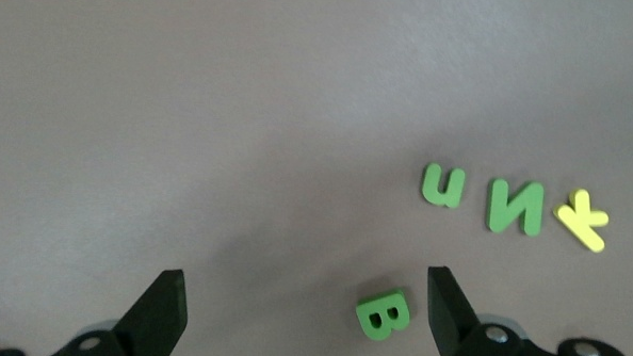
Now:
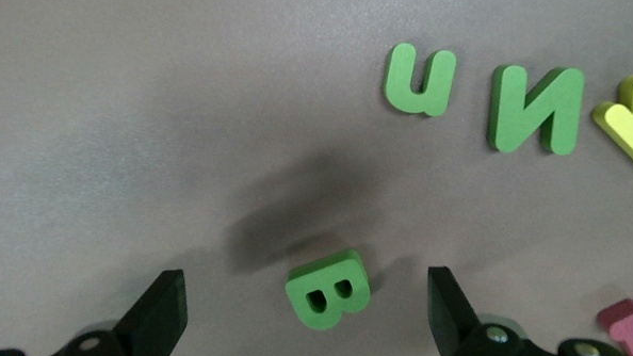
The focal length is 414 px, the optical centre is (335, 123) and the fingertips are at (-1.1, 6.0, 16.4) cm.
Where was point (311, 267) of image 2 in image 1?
[372, 297]
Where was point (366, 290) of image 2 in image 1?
[407, 315]
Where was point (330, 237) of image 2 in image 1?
[385, 279]
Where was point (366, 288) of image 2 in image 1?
[407, 313]
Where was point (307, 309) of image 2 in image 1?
[369, 325]
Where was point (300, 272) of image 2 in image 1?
[365, 300]
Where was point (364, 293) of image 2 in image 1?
[406, 317]
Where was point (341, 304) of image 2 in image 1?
[391, 323]
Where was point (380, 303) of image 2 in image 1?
[418, 326]
